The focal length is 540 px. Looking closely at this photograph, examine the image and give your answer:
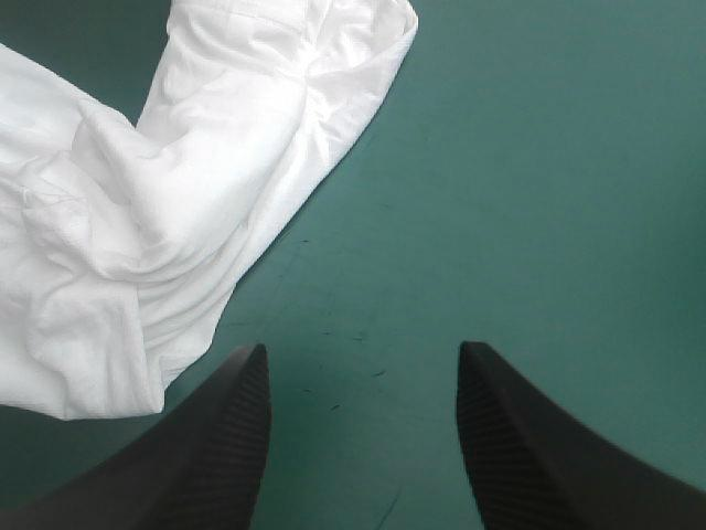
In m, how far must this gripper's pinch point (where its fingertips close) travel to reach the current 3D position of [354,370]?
0.210

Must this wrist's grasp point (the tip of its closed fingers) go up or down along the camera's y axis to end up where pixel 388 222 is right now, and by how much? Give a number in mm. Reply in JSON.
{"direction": "up", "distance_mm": 43}

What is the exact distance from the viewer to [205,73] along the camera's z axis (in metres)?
0.352

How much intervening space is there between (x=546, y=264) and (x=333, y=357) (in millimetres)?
152

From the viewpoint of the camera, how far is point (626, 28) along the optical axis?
408mm

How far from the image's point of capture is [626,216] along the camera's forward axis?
1.228 feet

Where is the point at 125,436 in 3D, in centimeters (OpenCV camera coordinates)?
(-12.5, 10.9, 30.3)

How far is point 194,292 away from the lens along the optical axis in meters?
0.322

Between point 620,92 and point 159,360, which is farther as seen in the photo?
point 620,92

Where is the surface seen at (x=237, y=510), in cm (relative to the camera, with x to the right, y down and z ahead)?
(-2.0, 4.8, 9.7)

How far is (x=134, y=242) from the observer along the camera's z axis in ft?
1.054

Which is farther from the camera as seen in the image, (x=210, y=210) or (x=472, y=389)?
(x=210, y=210)

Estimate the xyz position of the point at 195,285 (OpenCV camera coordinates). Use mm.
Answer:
(-93, 27, 323)

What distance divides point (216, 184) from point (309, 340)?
110 mm

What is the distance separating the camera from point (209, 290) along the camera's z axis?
0.324 m

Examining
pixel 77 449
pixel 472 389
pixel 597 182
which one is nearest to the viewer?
pixel 472 389

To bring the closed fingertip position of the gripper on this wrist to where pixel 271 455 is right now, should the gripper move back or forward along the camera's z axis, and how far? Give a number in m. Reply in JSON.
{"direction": "forward", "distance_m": 0.189}

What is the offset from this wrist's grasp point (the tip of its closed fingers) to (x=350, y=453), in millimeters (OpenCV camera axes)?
(-2, 91, 195)

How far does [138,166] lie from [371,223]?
0.469ft

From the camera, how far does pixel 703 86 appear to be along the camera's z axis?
1.332 feet

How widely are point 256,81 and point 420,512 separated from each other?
28.1cm

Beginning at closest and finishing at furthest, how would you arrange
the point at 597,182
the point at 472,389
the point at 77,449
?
the point at 472,389
the point at 77,449
the point at 597,182

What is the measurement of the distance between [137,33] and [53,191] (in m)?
0.117

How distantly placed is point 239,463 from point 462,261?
0.272 metres

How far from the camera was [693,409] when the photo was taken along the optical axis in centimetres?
35.0

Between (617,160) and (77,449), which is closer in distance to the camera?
(77,449)

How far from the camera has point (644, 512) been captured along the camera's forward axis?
0.061 m
